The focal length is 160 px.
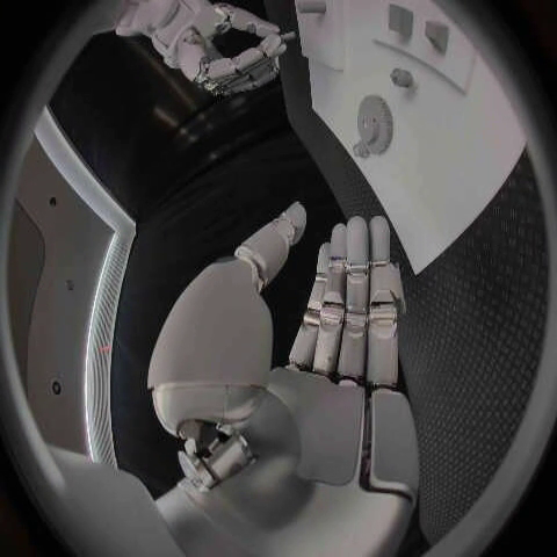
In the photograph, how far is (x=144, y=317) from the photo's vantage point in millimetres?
657

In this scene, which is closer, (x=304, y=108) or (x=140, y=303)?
(x=304, y=108)

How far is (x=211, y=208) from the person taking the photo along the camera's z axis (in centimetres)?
81.3

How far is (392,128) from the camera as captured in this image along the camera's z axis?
109mm

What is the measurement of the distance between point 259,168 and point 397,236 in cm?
87.3

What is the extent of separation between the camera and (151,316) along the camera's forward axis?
0.646 metres

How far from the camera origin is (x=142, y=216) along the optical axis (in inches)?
43.83

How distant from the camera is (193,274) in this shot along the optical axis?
0.671 m

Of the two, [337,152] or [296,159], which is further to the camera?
[296,159]

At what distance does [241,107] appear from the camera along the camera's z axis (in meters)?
0.781

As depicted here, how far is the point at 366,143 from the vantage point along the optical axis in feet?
0.481

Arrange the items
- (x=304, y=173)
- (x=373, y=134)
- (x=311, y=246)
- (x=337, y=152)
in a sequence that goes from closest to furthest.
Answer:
1. (x=373, y=134)
2. (x=337, y=152)
3. (x=311, y=246)
4. (x=304, y=173)

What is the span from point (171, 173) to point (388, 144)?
140.6 cm

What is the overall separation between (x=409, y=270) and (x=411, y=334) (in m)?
0.081

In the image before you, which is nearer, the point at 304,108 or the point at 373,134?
the point at 373,134

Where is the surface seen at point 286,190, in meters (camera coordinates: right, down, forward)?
(0.023, -0.345, 0.734)

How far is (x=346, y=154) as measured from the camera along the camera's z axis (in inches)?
8.69

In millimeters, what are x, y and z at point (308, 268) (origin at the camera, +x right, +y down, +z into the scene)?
(96, -31, 571)

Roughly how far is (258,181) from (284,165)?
0.170 m

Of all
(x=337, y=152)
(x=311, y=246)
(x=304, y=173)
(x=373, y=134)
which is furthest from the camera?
(x=304, y=173)

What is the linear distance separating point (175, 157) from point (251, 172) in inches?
25.56

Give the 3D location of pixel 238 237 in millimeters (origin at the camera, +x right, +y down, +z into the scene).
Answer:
(-190, -149, 685)

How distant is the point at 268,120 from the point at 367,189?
1026 mm
